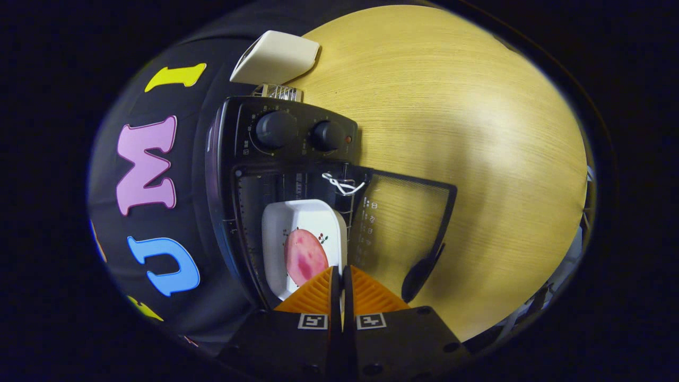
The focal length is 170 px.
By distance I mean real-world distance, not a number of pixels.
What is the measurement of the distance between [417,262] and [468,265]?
0.075 meters

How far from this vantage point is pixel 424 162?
197 millimetres

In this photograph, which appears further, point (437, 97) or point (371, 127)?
point (371, 127)

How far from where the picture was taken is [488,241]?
0.154 meters

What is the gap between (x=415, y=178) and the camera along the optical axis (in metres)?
0.172

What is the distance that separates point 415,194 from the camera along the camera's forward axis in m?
0.210

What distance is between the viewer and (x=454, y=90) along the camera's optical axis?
5.53 inches

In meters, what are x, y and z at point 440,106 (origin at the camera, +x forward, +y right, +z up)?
(0.162, 0.119, 0.130)

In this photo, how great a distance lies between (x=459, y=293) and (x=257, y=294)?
0.921ft

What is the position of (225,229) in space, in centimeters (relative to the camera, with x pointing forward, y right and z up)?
(12.6, -10.5, -3.2)

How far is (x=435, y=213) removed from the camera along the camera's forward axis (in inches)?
7.72

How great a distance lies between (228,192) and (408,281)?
0.257 metres

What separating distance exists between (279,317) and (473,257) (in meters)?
0.229

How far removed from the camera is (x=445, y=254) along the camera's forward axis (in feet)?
0.640

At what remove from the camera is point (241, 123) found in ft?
0.373

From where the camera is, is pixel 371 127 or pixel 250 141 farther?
pixel 371 127

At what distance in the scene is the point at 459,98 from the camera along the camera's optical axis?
14.1 cm

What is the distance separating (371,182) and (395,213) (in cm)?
6.2

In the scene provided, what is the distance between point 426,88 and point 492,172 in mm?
146

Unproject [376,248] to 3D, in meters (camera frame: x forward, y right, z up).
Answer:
(0.263, 0.051, -0.092)

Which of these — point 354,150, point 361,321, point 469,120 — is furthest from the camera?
point 354,150

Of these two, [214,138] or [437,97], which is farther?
[437,97]

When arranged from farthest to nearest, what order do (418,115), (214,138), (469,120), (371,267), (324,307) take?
(371,267)
(418,115)
(469,120)
(214,138)
(324,307)
